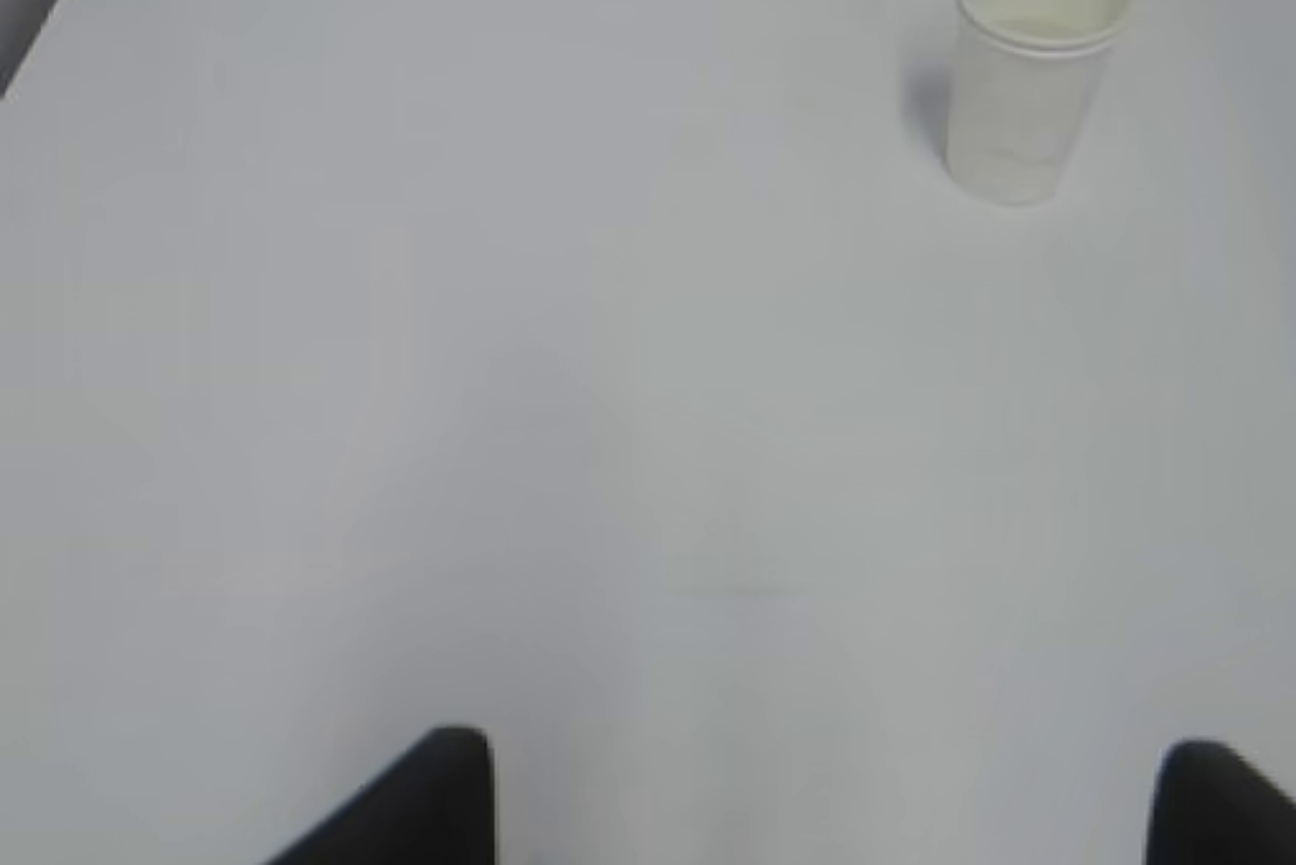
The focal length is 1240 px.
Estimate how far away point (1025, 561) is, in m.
0.426
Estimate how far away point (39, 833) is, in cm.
34.6
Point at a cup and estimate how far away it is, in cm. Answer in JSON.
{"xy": [1041, 8], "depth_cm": 53.1}
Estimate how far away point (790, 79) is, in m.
0.591
